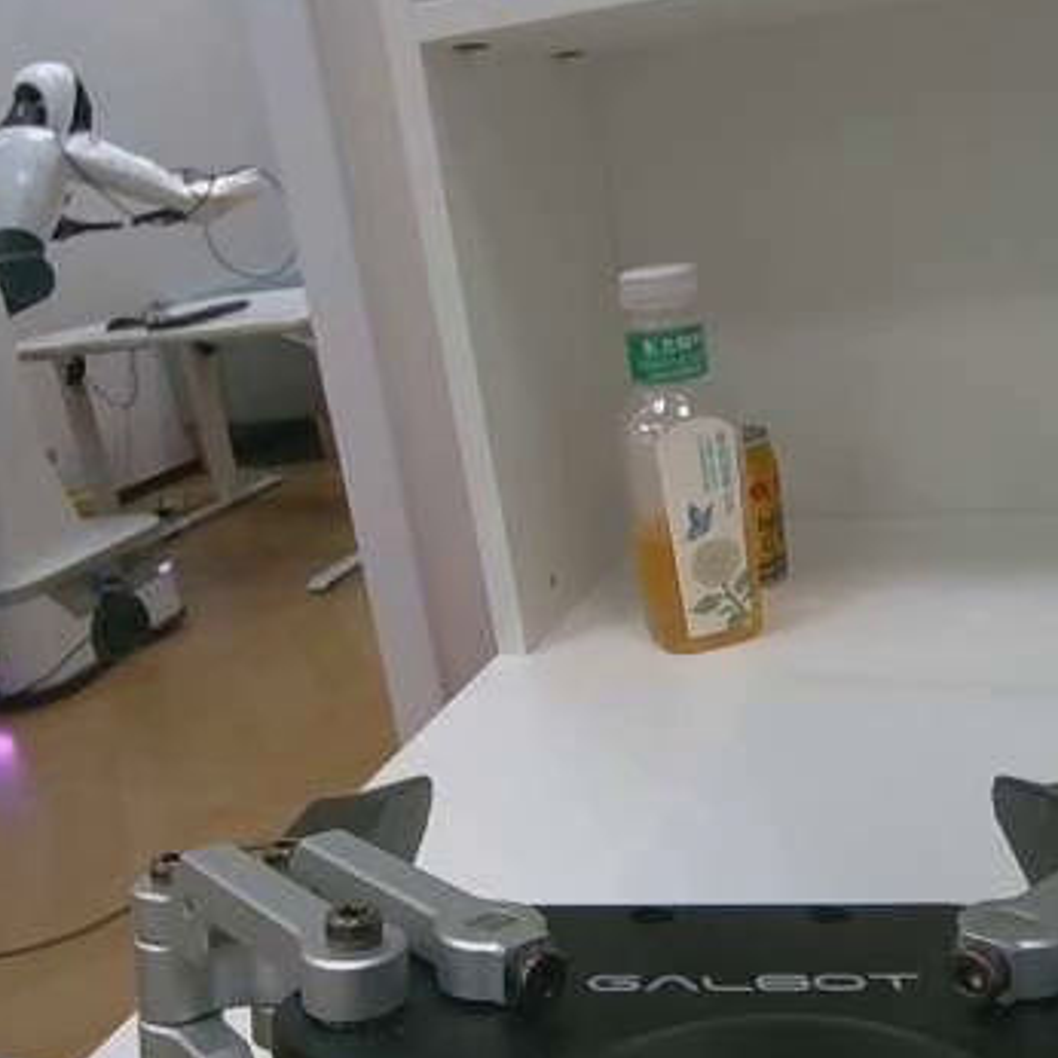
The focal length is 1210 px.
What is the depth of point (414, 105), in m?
0.59
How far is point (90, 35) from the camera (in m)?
4.35
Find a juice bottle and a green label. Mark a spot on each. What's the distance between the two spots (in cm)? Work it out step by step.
Juice bottle: pixel (680, 444), depth ≈ 61.8 cm
Green label: pixel (665, 356), depth ≈ 61.8 cm
Difference across the image ≈ 4.6 cm
Depth difference = 61.8 - 61.8 = 0.0 cm
Total distance = √(difference across the image² + depth difference²) = √(4.6² + 0.0²) = 4.6 cm
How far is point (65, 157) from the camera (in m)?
2.87
